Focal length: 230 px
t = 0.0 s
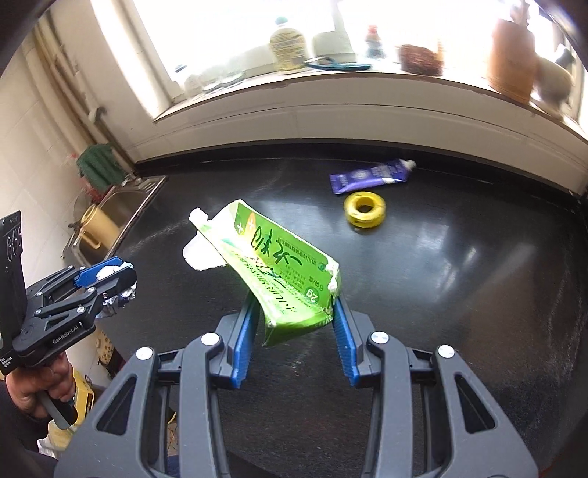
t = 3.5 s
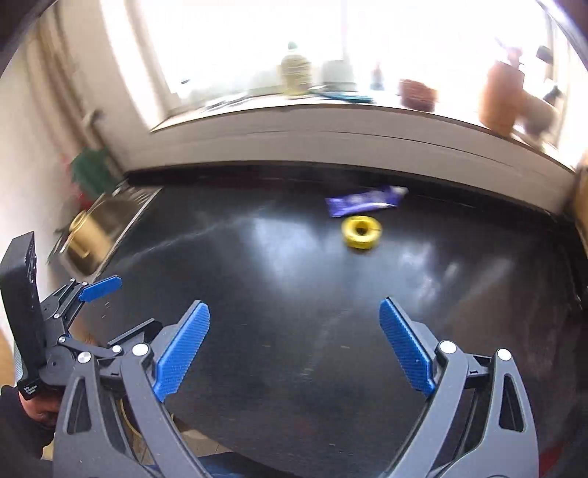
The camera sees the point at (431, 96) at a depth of 27.5 centimetres.
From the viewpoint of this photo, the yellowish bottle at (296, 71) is 33.7 centimetres away.
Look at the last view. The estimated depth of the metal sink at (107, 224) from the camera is 66.1 centimetres.
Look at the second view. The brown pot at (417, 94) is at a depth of 28.5 centimetres.
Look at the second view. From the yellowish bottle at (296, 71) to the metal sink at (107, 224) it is 85.3 centimetres.
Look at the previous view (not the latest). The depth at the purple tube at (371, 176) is 35.3 centimetres.
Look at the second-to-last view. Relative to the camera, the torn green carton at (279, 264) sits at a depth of 13.0 centimetres.
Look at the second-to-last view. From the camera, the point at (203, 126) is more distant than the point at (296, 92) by 13.5 centimetres.
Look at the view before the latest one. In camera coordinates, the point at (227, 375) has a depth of 6.3 centimetres.
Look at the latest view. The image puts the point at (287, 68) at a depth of 33.3 centimetres.
